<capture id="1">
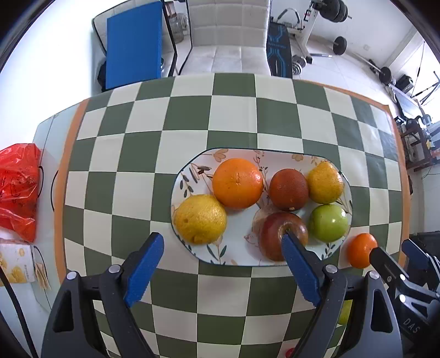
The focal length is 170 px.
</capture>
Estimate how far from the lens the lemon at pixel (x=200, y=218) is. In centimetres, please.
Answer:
17.3
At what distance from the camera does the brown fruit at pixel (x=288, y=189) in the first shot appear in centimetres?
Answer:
18.7
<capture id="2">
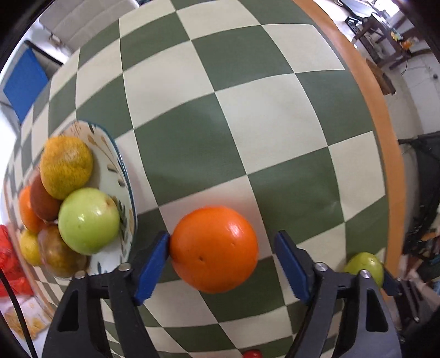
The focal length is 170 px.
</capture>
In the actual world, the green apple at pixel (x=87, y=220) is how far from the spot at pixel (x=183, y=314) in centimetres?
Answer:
14.7
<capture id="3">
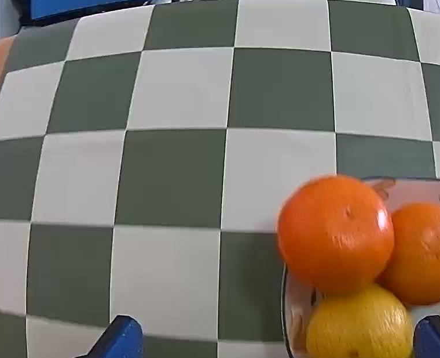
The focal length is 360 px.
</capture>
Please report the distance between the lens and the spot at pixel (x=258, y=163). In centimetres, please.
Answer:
24.9
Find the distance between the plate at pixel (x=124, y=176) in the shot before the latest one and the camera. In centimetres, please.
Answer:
11.5
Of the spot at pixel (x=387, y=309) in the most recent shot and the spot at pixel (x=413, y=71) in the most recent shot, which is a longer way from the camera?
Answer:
spot at pixel (x=413, y=71) in the most recent shot
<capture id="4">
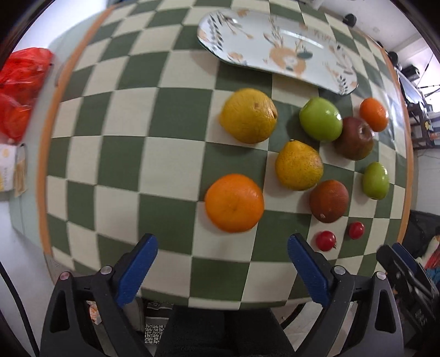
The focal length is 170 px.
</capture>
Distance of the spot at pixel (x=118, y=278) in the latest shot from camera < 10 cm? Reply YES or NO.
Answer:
YES
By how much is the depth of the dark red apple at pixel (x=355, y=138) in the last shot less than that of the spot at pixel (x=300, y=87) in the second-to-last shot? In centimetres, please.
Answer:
10.5
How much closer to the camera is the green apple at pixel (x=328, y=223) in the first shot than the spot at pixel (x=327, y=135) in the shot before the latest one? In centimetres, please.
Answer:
6.8
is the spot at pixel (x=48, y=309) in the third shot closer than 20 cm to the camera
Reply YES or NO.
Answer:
NO
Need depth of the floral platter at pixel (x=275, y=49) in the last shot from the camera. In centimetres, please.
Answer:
18.9
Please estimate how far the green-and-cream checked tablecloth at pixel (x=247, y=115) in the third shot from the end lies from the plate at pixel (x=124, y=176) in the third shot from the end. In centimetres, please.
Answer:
10.9
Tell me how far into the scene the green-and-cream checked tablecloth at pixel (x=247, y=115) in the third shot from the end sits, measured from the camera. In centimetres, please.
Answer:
12.8
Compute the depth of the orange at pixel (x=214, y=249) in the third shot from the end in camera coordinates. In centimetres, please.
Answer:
9.8
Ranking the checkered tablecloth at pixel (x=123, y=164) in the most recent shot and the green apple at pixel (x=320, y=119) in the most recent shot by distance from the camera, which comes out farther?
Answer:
checkered tablecloth
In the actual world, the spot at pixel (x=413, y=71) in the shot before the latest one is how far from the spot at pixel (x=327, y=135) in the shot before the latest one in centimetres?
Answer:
10.1
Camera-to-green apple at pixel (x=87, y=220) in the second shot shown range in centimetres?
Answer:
9.4
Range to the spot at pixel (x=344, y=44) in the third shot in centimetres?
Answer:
26.9
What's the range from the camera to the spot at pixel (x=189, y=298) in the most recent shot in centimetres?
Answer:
21.0
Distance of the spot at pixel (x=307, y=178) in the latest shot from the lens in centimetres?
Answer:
15.9
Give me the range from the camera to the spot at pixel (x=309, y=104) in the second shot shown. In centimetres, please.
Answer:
12.4
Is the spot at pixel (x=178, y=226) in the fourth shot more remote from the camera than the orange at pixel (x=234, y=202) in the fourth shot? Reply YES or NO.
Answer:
YES
